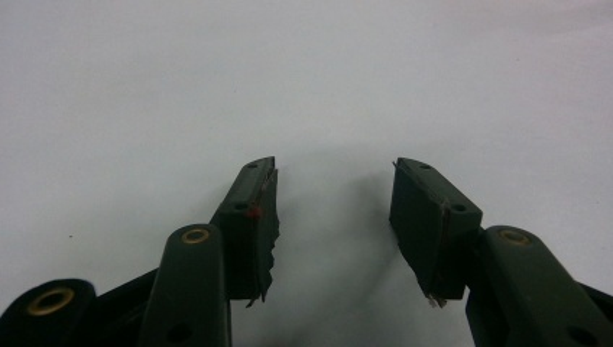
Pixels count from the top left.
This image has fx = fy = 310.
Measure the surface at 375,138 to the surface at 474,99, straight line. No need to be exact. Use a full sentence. From the surface at 375,138 to the surface at 474,99 it is 0.05 m.
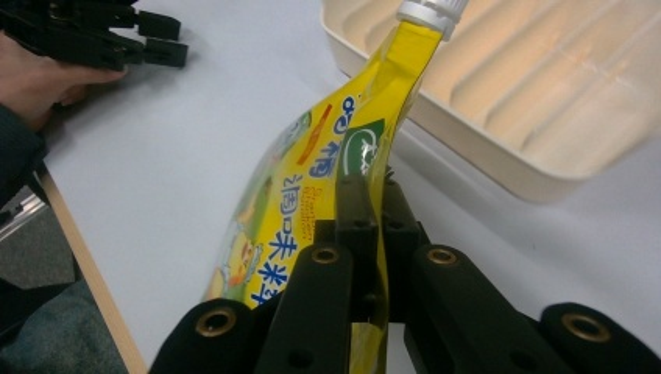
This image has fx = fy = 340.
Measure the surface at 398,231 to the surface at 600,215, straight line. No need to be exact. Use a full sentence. From the surface at 398,231 to the surface at 600,215 it is 0.21 m.
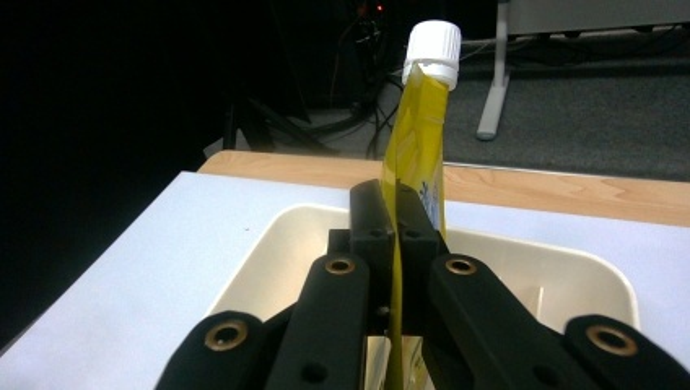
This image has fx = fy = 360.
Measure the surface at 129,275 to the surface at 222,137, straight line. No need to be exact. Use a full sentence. From the surface at 129,275 to the surface at 222,137 it is 1.19 m.
